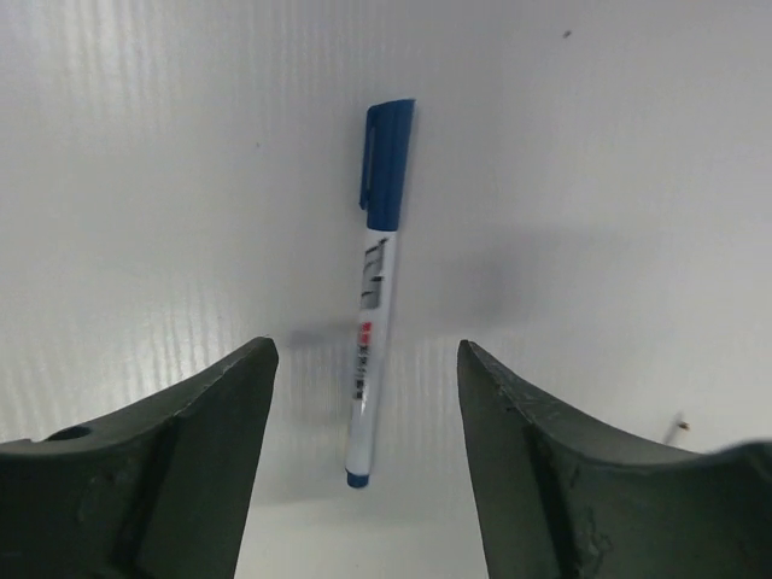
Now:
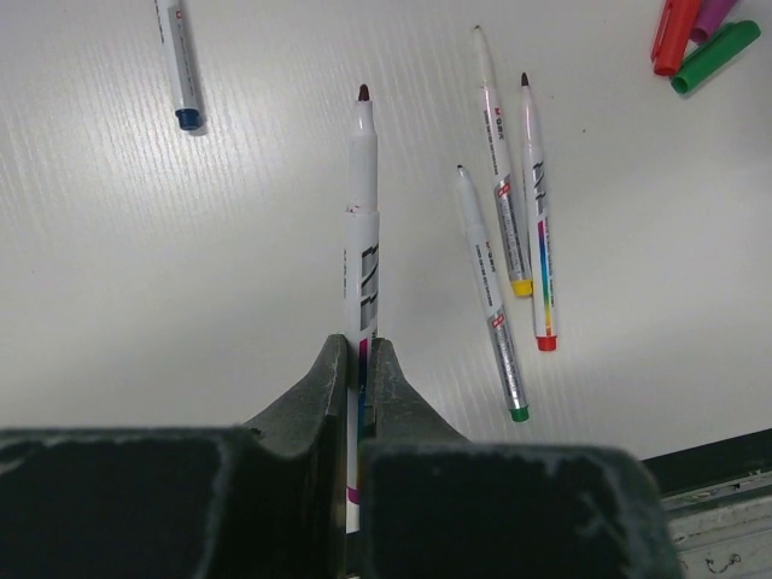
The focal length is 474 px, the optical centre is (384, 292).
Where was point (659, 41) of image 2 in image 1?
out of view
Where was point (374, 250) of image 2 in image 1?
moved
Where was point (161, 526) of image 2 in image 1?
on the gripper
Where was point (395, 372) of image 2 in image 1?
on the gripper
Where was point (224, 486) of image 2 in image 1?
on the gripper
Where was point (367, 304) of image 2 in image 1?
moved
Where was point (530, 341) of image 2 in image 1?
out of view
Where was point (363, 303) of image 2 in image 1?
moved
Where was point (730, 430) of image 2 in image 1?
out of view
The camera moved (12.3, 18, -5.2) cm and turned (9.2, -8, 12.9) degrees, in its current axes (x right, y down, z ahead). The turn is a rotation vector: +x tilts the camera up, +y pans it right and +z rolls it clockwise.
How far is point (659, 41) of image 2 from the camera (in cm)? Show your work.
Match in image 1: out of view, so can't triangulate
Depth ≈ 22.5 cm
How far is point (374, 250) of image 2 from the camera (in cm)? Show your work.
Match in image 1: it moved, so can't triangulate
Depth ≈ 13.4 cm
